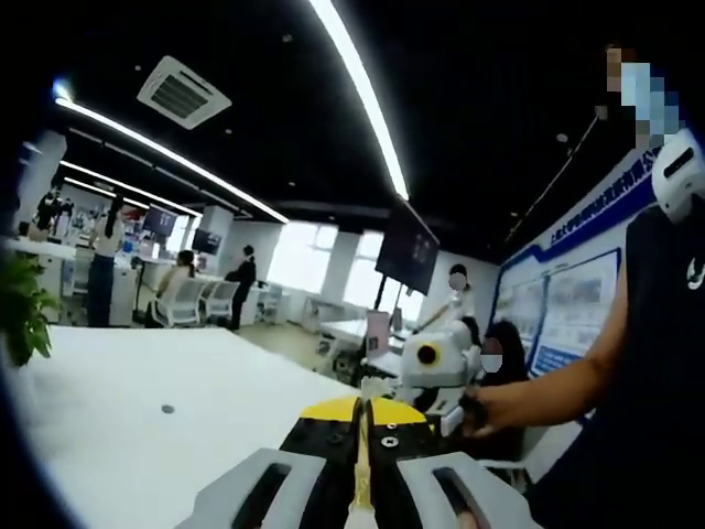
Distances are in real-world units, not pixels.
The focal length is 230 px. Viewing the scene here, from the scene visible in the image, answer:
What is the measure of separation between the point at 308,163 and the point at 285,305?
2.817 metres

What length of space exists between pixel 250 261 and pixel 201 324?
1235mm

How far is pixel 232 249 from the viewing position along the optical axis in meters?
5.377

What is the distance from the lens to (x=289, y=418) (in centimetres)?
56.7

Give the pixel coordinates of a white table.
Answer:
(132, 441)

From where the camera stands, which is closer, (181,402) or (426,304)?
(181,402)

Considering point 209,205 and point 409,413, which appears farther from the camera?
point 209,205

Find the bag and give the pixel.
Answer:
[358,468]

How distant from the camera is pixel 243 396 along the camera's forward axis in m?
0.589

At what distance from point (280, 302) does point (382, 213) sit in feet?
8.486

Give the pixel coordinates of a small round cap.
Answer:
(166, 409)

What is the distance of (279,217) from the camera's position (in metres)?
4.987

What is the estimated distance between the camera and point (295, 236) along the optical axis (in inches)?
204.53

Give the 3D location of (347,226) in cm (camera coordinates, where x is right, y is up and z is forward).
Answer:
(-36.0, 125.9, 492.5)

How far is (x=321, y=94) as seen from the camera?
1.580 meters

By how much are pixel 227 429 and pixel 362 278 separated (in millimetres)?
4303

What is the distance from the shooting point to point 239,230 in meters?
5.461

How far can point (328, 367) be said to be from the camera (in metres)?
2.472

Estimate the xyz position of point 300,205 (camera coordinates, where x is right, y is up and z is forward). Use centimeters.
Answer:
(-125.4, 155.2, 426.4)

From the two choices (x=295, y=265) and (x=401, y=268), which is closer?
(x=401, y=268)
